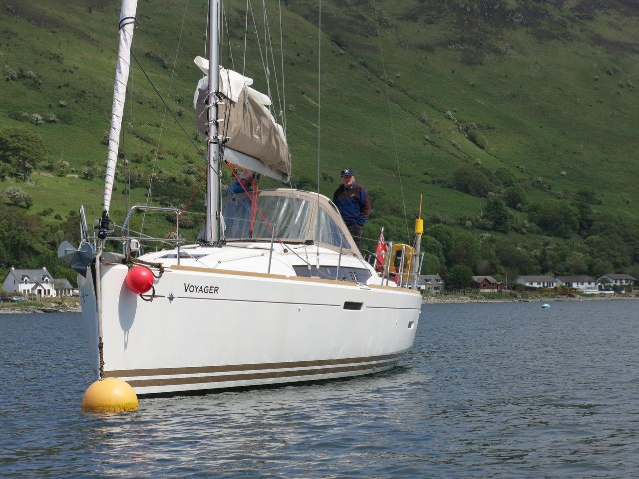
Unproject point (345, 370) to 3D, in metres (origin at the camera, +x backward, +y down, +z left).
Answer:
(-15.02, 2.56, -0.51)

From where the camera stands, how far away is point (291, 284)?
12.8m

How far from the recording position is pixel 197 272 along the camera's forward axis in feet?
38.1

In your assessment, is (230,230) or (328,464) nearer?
(328,464)

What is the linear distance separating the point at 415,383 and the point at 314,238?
3731 millimetres

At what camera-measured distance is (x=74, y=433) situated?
35.2 ft

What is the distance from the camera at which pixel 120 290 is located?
11094mm

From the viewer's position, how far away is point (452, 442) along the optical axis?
34.6 ft

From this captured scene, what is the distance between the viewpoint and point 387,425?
454 inches

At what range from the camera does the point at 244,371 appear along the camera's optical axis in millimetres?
12641

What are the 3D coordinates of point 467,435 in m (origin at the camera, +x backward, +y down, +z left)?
(-10.99, 2.79, -2.10)

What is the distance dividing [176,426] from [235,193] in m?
6.68

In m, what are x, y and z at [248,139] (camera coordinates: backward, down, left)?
(-15.34, -1.99, 1.41)

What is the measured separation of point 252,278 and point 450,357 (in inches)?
489

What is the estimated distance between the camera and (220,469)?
29.1ft

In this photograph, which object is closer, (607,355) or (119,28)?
(119,28)

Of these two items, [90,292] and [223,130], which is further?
[223,130]

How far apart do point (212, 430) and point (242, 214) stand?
20.2 ft

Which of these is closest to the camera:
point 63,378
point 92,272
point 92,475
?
point 92,475

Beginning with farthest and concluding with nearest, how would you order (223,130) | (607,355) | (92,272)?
(607,355)
(223,130)
(92,272)

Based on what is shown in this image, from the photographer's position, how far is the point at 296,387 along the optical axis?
1400 centimetres

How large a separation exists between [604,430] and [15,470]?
8097 mm

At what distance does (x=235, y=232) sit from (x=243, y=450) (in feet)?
22.1
